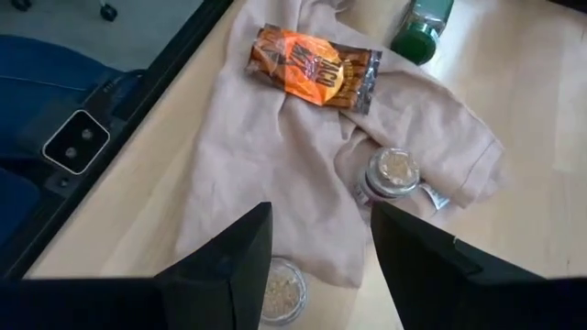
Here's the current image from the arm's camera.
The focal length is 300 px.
If one arm comes in from the left edge of the photo and another from the right, which arm is farther from the green-lidded jar, left or right?
Answer:
Left
Scanning the picture right to left like Arabic text, which would you reach first, the green-lidded jar or the brown sachet seen at [323, 70]?
Answer:
The green-lidded jar
